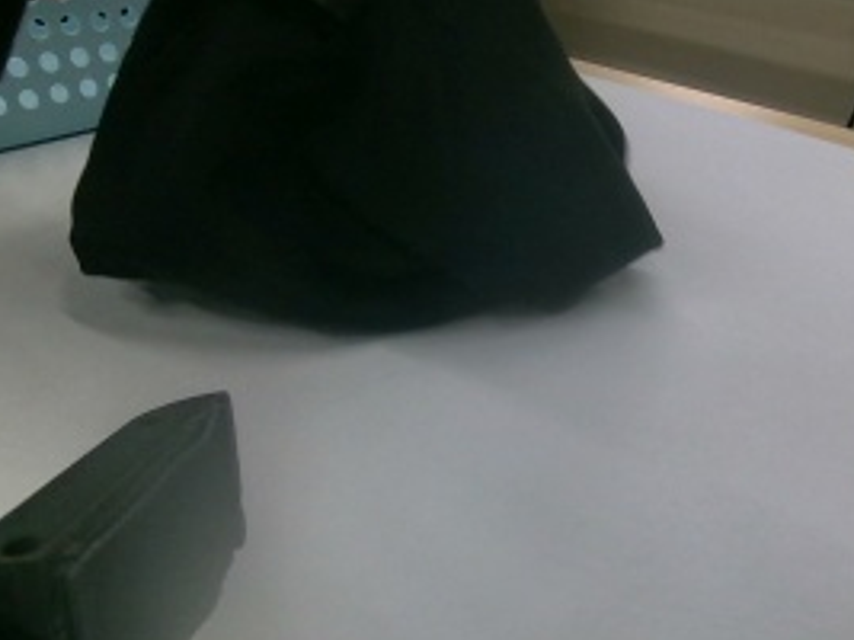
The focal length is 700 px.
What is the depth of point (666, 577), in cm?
16.8
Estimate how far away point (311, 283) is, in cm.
24.2
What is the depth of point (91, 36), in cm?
35.6
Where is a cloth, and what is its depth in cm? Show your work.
Pixel: (366, 155)
Edge pixels: (87, 160), (625, 160)
Span in pixels = 625 - 87 = 538 px
Physical span ≈ 17.8 cm
Depth = focal length * physical span / span in pixels = 700 * 17.8 / 538 = 23.2 cm
